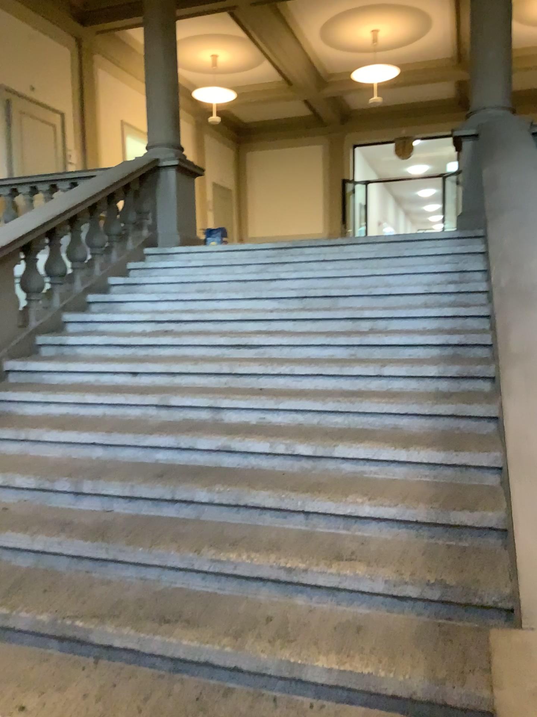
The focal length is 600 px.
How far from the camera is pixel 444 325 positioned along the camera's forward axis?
12.7ft

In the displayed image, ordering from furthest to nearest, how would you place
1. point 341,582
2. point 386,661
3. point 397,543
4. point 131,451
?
point 131,451 → point 397,543 → point 341,582 → point 386,661

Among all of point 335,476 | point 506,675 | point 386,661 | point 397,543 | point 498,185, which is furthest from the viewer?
point 498,185

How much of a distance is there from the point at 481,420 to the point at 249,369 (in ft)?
4.66

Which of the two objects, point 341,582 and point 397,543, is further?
point 397,543

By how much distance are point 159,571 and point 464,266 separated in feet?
10.7

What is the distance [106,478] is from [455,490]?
1666mm

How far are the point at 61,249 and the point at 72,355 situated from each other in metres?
1.05

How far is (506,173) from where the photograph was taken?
3.48 metres

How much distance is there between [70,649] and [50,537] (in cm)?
56

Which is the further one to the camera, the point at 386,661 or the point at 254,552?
the point at 254,552

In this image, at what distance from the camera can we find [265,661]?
196 centimetres

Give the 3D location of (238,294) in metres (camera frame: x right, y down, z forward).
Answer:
(-0.24, -0.46, 4.88)

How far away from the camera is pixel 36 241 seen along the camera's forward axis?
178 inches

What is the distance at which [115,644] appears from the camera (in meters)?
2.13

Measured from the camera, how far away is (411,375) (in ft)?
10.9

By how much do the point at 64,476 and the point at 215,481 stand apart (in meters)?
0.80

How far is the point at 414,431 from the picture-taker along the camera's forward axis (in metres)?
2.94

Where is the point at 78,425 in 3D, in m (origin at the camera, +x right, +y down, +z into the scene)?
(-1.09, 0.43, 3.44)

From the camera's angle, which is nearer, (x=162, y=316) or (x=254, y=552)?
(x=254, y=552)

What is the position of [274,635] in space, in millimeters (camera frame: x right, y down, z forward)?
(23, 968, 2031)

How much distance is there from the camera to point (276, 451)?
2.98 meters

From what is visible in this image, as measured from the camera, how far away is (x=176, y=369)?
12.6 feet
